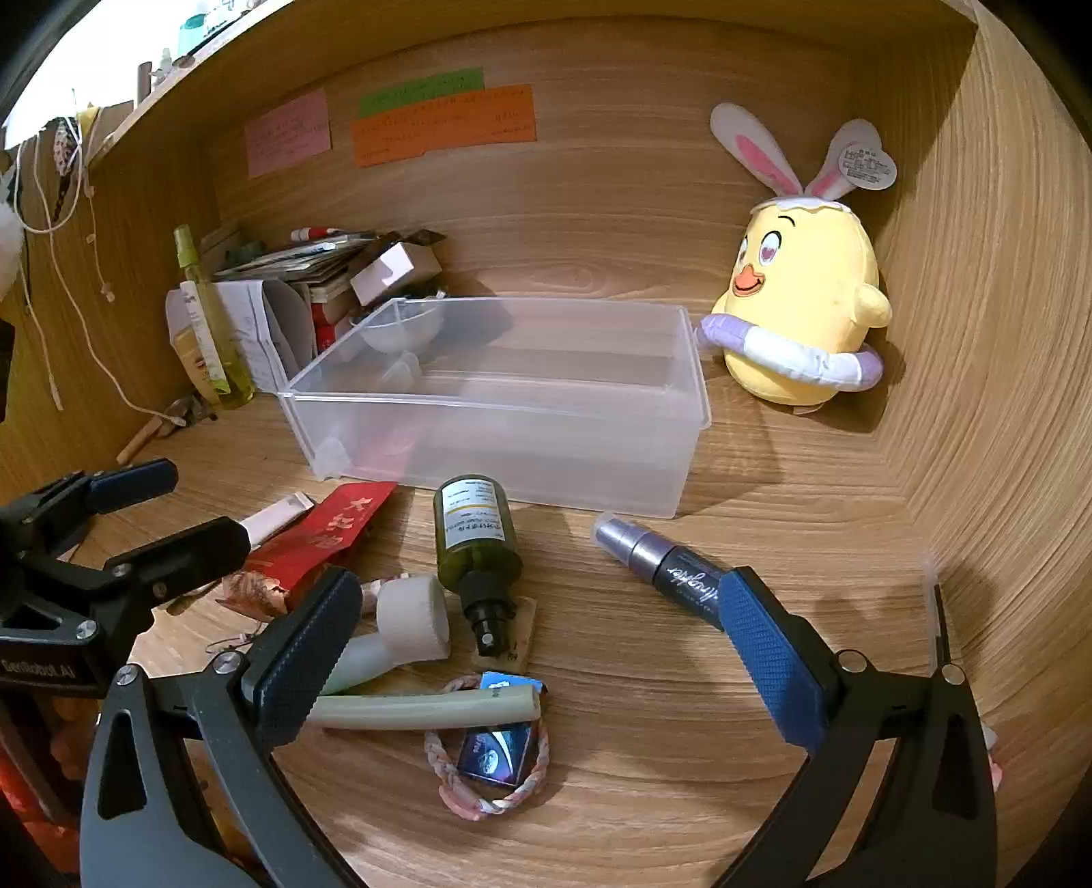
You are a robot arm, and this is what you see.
the dark green bottle width ... 1.5 inches
the dark green bottle camera distance ... 7.3 inches
